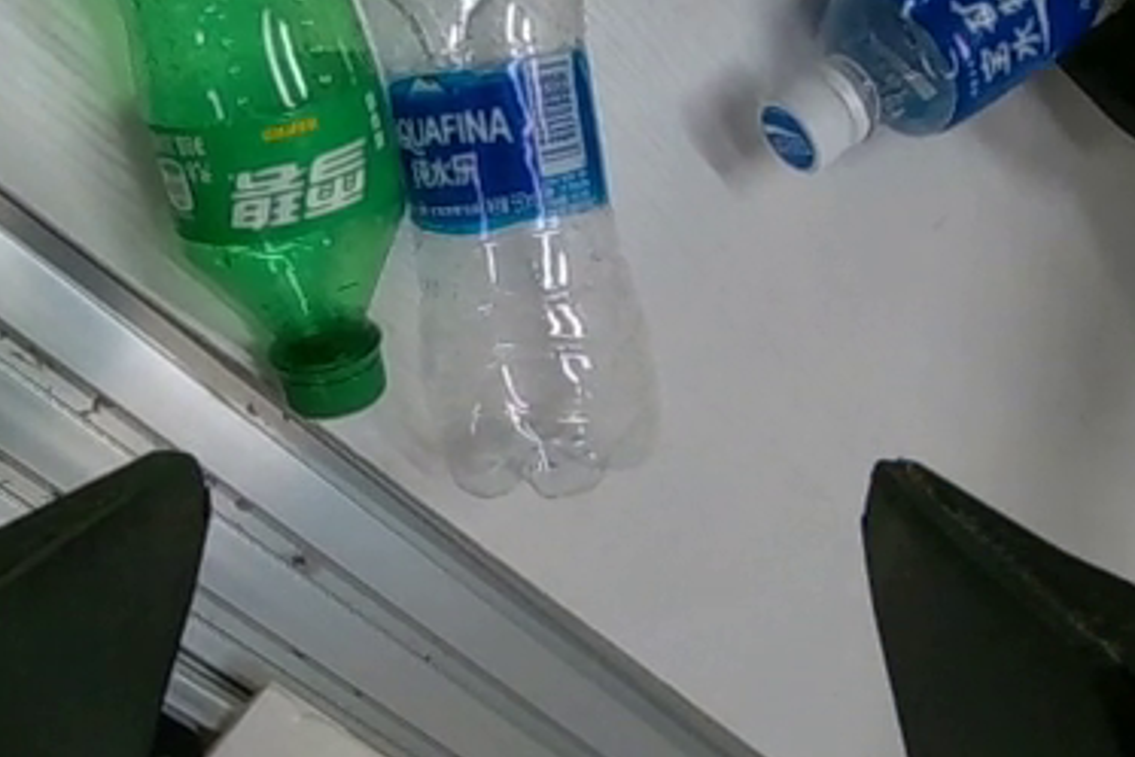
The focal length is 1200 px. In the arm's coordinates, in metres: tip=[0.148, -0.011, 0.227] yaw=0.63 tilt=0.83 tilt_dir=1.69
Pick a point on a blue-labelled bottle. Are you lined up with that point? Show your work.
Blue-labelled bottle: at (969, 4)
Spot straight below the gripper: (213, 294)
Gap right in the picture: about 0.227 m
Gap up in the picture: about 0.082 m
Picture right, in the arm's axes = (cos(yaw), sin(yaw)) = (cos(0.63), sin(0.63)) = (0.808, 0.589)
Picture up, in the arm's axes = (-sin(yaw), cos(yaw)) = (-0.589, 0.808)
Move = gap right * picture right + gap up * picture up = 0.227 * (0.808, 0.589) + 0.082 * (-0.589, 0.808) = (0.135, 0.200) m
Target = tip + move = (0.148, -0.011) + (0.135, 0.200) = (0.283, 0.189) m
Distance to move = sqrt(0.135^2 + 0.200^2) = 0.241 m
Lined up (within 0.02 m)? 0.241 >= 0.02, so no
